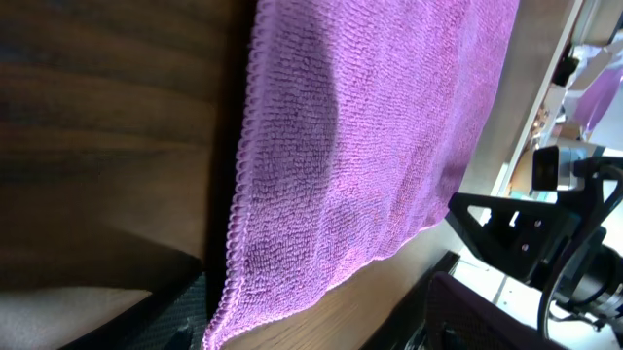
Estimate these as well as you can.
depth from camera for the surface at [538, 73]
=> 752 mm.
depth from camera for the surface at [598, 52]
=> 1053 mm.
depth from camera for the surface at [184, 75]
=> 70 mm.
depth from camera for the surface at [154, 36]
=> 62 mm.
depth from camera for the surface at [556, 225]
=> 236 mm.
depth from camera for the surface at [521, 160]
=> 1123 mm.
